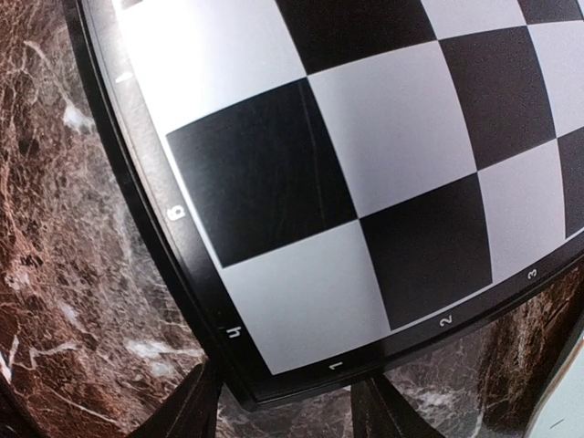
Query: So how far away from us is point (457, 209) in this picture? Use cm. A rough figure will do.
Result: Approx. 7 cm.
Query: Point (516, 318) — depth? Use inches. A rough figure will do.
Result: Approx. 4 in.
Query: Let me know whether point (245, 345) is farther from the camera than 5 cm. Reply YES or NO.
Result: YES.
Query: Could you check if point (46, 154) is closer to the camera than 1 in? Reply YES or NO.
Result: NO.
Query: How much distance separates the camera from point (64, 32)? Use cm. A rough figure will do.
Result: Approx. 7 cm.
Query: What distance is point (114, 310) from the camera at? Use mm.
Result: Approx. 88 mm.
